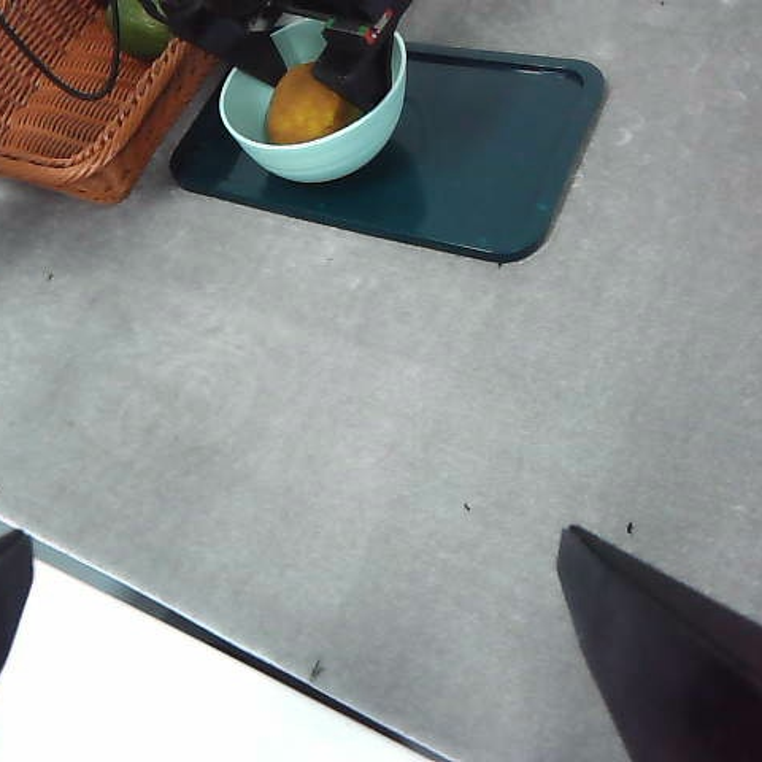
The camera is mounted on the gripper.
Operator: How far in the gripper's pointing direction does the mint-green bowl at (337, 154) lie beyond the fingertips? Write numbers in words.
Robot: thirty-four centimetres
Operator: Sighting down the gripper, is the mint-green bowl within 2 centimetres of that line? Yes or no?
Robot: no
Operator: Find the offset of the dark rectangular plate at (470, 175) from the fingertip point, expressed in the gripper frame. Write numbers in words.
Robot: right: eleven centimetres, up: three centimetres and forward: thirty-six centimetres
